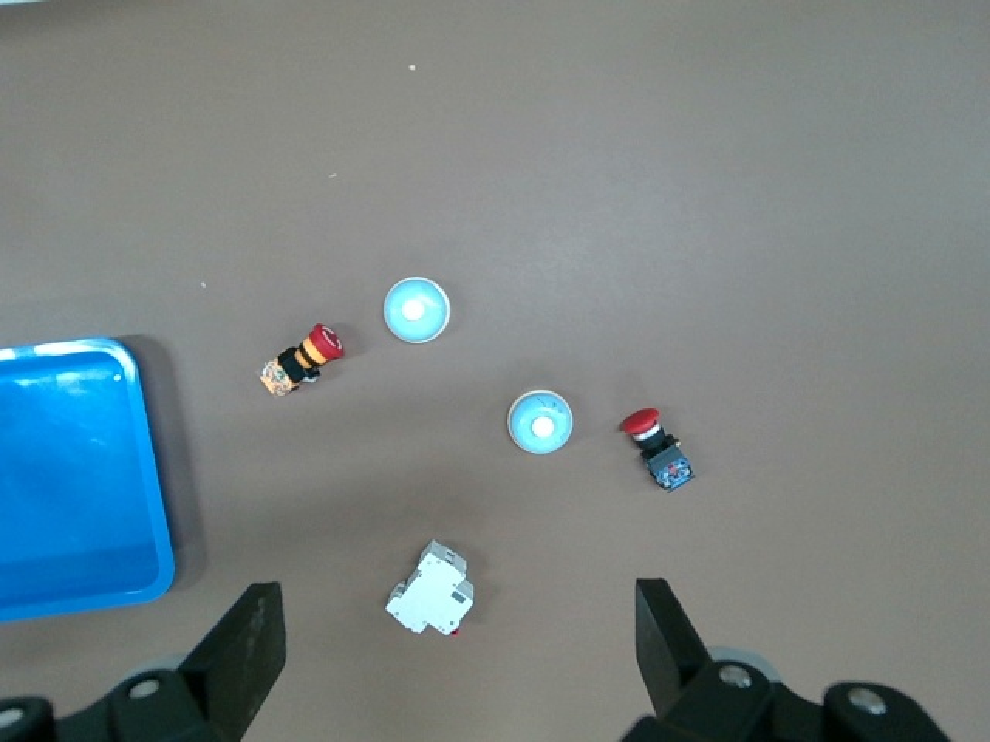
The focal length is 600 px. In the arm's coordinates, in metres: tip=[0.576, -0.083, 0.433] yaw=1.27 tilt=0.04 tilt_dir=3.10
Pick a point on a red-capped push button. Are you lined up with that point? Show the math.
Red-capped push button: at (641, 424)
Going straight down, the gripper lands at: (488, 399)
Offset right in the image ≈ 0.146 m
Offset up in the image ≈ -0.024 m
Image right, in the arm's axes = (cos(yaw), sin(yaw)) = (cos(1.27), sin(1.27)) = (0.296, 0.955)
Image up, in the arm's axes = (-sin(yaw), cos(yaw)) = (-0.955, 0.296)
Move = offset right × image right + offset up × image up = 0.146 × (0.296, 0.955) + (-0.024) × (-0.955, 0.296) = (0.066, 0.132) m
Goal = tip + move = (0.576, -0.083) + (0.066, 0.132) = (0.642, 0.049) m
Length of the move = √(0.066² + 0.132²) = 0.148 m
Lined up (within 0.02 m)? 0.148 ≥ 0.02, so no
